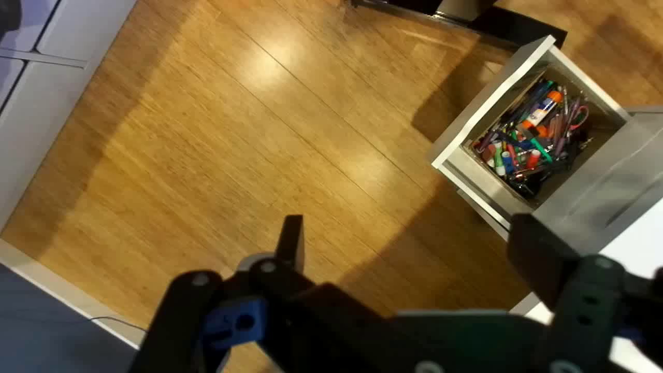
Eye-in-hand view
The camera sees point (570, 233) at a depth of 0.650 m.
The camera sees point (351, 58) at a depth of 1.208 m.
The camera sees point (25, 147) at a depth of 1.209 m.
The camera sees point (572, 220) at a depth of 0.675 m.
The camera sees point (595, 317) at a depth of 0.086 m.
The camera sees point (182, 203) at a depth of 1.364 m.
